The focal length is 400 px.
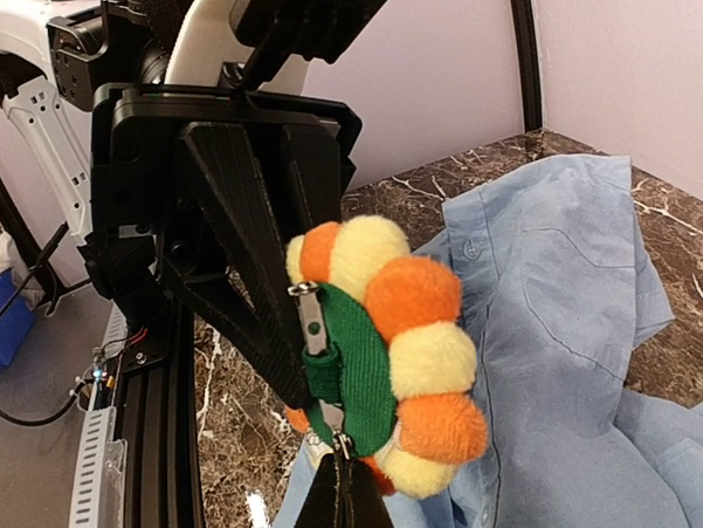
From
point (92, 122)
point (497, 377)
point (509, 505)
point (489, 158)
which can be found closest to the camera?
point (92, 122)

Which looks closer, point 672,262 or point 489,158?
point 672,262

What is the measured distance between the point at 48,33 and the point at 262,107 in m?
0.174

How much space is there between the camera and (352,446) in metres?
0.086

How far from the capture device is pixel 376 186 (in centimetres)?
65.8

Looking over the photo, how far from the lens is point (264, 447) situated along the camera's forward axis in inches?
12.15

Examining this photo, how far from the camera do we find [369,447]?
3.22 inches

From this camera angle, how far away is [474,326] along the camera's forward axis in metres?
0.235

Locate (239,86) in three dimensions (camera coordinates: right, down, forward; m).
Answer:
(-0.037, -0.059, 0.121)

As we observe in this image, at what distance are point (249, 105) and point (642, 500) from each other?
0.248 m

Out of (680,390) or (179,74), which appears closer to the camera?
(179,74)

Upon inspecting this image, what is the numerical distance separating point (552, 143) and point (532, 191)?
505 mm

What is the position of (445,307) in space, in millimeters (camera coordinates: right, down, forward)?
(17, 8, 69)

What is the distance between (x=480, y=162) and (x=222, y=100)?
24.07 inches

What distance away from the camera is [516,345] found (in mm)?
183

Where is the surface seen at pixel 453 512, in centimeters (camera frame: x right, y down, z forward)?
(6.4, 15.4, 21.2)

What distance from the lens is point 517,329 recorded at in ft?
0.614

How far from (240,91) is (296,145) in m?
0.031

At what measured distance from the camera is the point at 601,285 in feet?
0.705

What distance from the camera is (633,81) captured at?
1.576 ft

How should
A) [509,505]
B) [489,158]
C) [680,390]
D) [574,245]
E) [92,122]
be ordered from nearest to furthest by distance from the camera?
[92,122], [509,505], [574,245], [680,390], [489,158]

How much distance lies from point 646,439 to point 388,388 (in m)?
0.268

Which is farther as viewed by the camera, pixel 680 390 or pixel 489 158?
pixel 489 158
